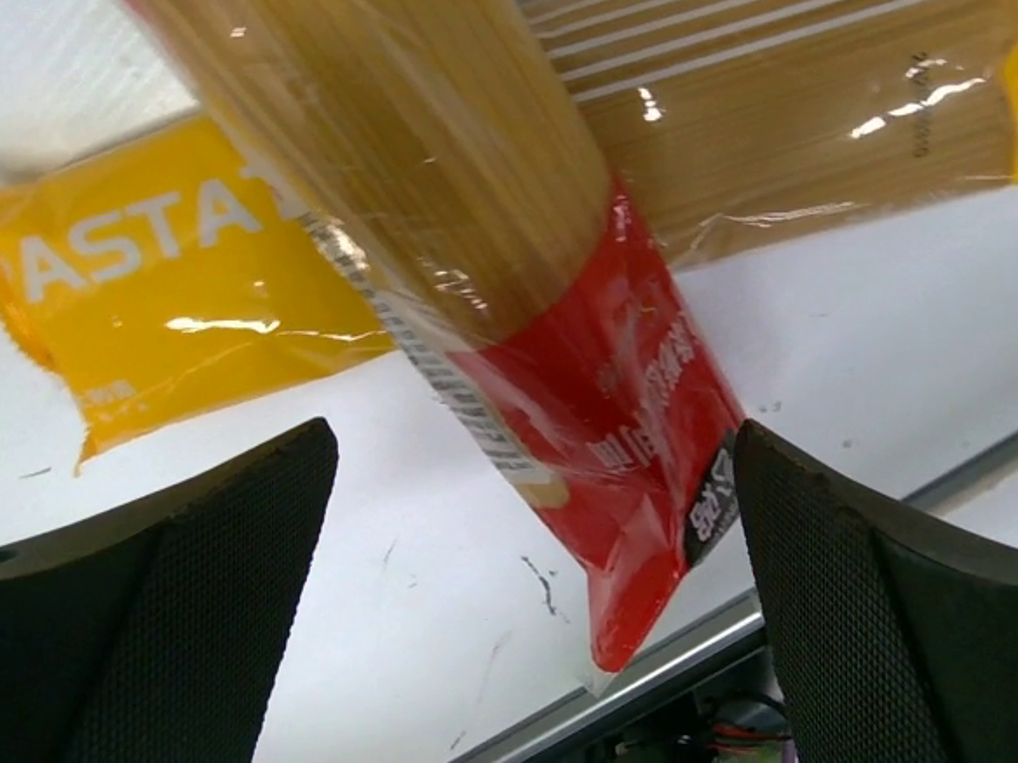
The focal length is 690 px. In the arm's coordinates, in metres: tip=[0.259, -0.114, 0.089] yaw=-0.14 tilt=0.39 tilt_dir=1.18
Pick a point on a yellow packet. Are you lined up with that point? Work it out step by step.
Yellow packet: at (168, 284)
Spot straight below the gripper: (529, 425)
Gap right in the picture ≈ -0.089 m
Gap up in the picture ≈ 0.018 m
Picture right, in the arm's axes = (cos(yaw), sin(yaw)) = (cos(-0.14), sin(-0.14)) = (0.990, -0.140)
Picture up, in the arm's axes = (-sin(yaw), cos(yaw)) = (0.140, 0.990)
Move = gap right × picture right + gap up × picture up = -0.089 × (0.990, -0.140) + 0.018 × (0.140, 0.990) = (-0.086, 0.030) m
Target = tip + move = (0.259, -0.114) + (-0.086, 0.030) = (0.173, -0.084) m
Distance to move = √((-0.086)² + 0.030²) = 0.091 m
Lined up (within 0.02 m)? 0.091 ≥ 0.02, so no
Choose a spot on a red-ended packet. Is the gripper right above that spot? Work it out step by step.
Red-ended packet: at (443, 161)
Spot straight below the gripper: (529, 425)
Gap right in the picture ≈ -0.015 m
Gap up in the picture ≈ 0.056 m
Picture right, in the arm's axes = (cos(yaw), sin(yaw)) = (cos(-0.14), sin(-0.14)) = (0.990, -0.140)
Picture up, in the arm's axes = (-sin(yaw), cos(yaw)) = (0.140, 0.990)
Move = gap right × picture right + gap up × picture up = -0.015 × (0.990, -0.140) + 0.056 × (0.140, 0.990) = (-0.007, 0.058) m
Target = tip + move = (0.259, -0.114) + (-0.007, 0.058) = (0.252, -0.056) m
Distance to move = √((-0.007)² + 0.058²) = 0.058 m
Lined up (within 0.02 m)? 0.058 ≥ 0.02, so no
